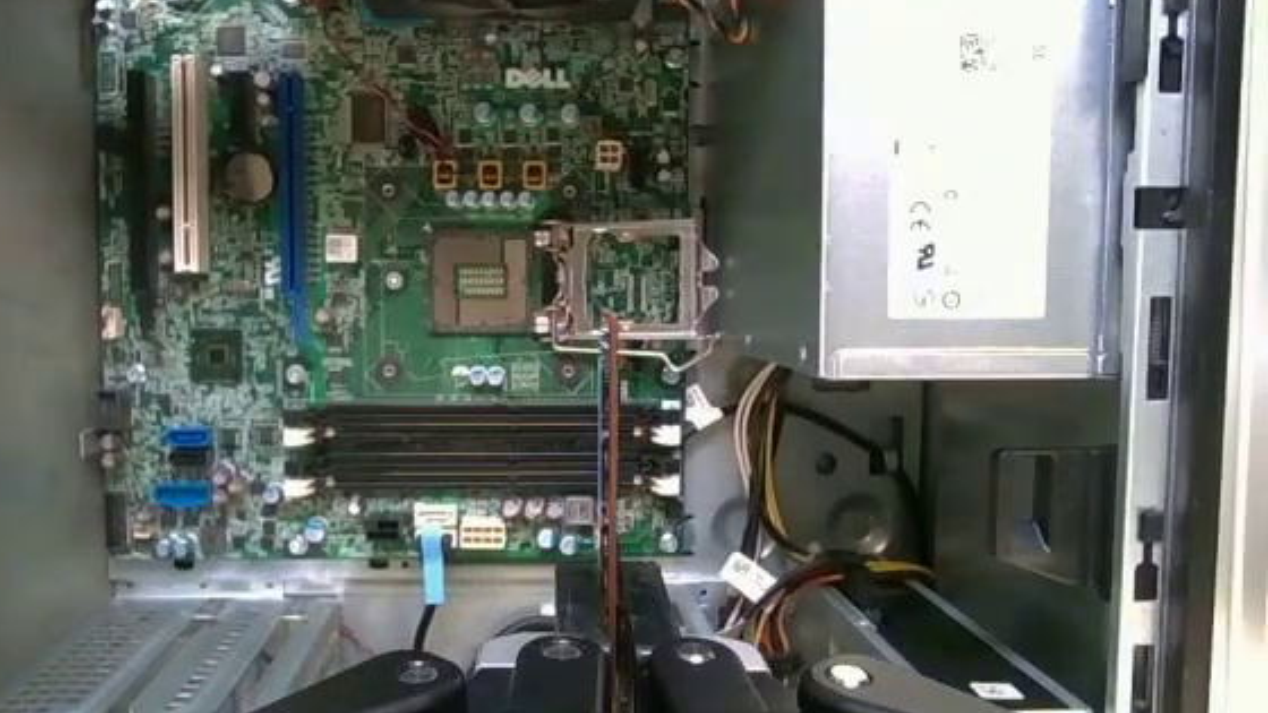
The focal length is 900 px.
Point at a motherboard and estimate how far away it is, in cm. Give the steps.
Location: (374, 227)
Opposite edges: (101, 266), (696, 275)
Span in pixels = sqrt((696 - 101)^2 + (275 - 266)^2) = 595 px
Actual span: about 24.5 cm
Distance from the camera = focal length * actual span / span in pixels = 900 * 24.5 / 595 = 37.1 cm
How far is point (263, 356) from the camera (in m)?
0.375
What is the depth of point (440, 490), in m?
0.380
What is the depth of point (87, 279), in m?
0.363
